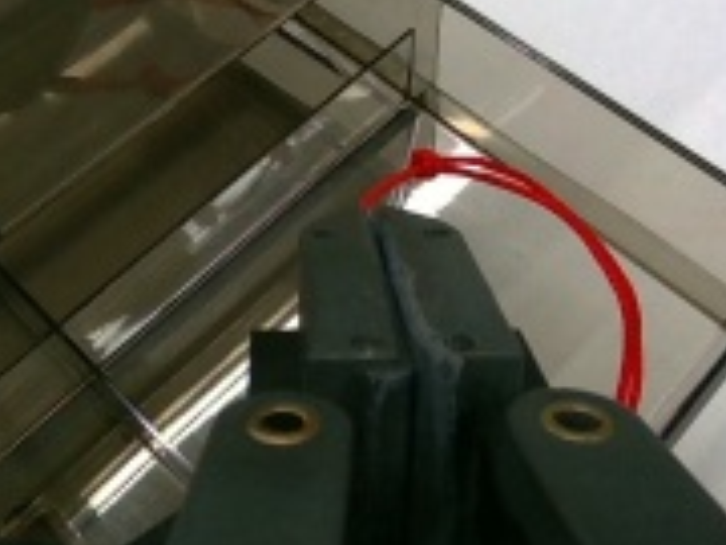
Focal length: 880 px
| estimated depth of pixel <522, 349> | 8.2 centimeters |
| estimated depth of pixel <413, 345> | 8.4 centimeters |
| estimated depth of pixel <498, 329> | 8.5 centimeters |
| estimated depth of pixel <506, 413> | 7.3 centimeters |
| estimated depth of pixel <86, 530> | 15.6 centimeters |
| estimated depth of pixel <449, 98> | 14.8 centimeters |
